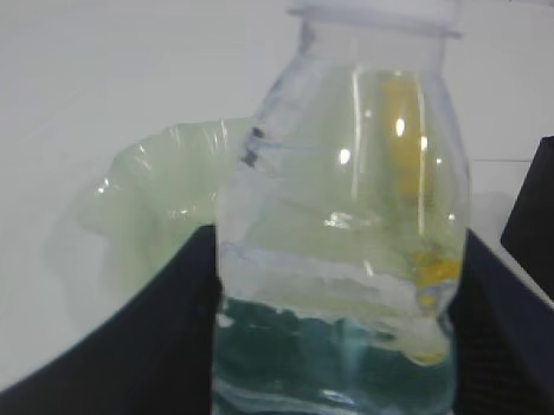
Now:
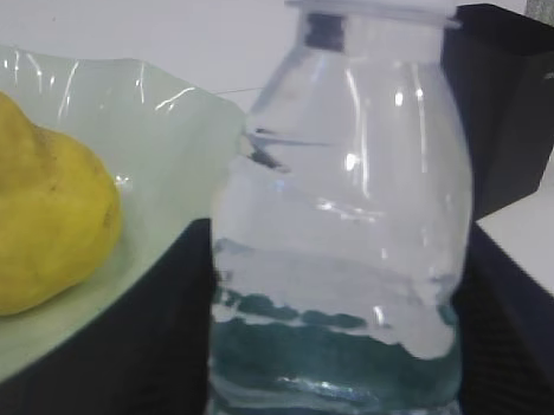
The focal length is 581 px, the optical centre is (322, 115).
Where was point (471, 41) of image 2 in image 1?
out of view
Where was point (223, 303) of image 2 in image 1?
moved
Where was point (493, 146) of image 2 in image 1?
out of view
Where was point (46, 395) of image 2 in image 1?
on the gripper
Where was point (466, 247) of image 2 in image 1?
on the gripper
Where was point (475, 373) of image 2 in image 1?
on the gripper
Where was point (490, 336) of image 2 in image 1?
on the gripper
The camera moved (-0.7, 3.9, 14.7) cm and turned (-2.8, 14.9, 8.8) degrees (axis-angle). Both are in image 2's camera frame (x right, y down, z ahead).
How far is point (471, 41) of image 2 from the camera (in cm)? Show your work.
Match in image 1: out of view, so can't triangulate
Depth ~ 29.7 cm
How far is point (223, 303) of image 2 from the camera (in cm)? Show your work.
Match in image 1: it moved, so can't triangulate
Depth ~ 9.4 cm
